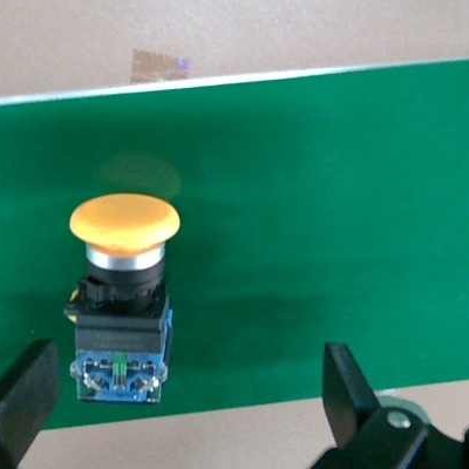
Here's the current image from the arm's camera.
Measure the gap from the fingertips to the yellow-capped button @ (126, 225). 2.1 in
